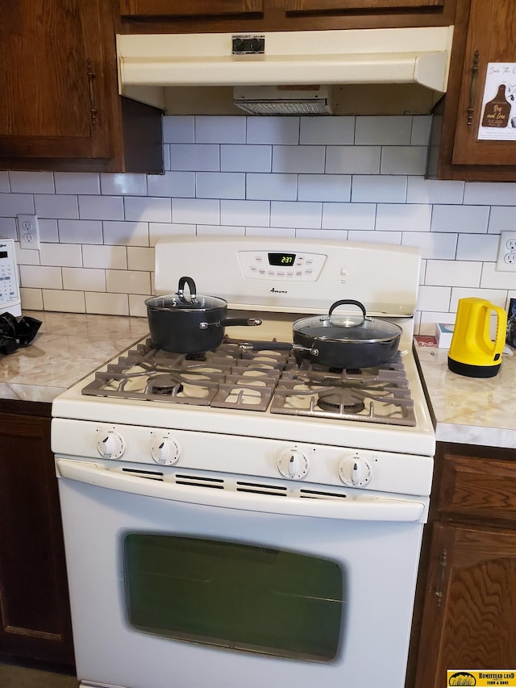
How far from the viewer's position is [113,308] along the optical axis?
188 centimetres

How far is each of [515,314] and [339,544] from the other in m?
0.91

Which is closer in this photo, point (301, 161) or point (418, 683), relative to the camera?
point (418, 683)

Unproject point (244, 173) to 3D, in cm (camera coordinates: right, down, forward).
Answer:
(-4, -52, 169)

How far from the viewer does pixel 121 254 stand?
1827mm

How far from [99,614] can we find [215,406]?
0.59 meters

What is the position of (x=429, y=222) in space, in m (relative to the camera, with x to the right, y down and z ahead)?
(0.51, -0.36, 1.62)

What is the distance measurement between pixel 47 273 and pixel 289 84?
108 centimetres

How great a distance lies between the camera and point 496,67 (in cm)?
122

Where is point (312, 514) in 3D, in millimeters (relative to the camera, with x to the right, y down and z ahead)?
(104, 327, 1051)

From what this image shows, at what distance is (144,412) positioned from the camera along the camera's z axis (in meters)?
1.12

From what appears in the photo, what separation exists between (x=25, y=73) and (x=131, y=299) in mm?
726

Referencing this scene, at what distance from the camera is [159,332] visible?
1378mm

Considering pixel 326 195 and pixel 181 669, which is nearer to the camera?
pixel 181 669

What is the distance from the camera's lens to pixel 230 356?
55.3 inches

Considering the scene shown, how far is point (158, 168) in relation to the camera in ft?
5.56

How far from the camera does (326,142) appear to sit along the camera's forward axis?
63.7 inches

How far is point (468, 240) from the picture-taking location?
1609 mm

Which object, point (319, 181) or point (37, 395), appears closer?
point (37, 395)

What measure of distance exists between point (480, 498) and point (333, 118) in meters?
1.10

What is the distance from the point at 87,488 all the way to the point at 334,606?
581mm
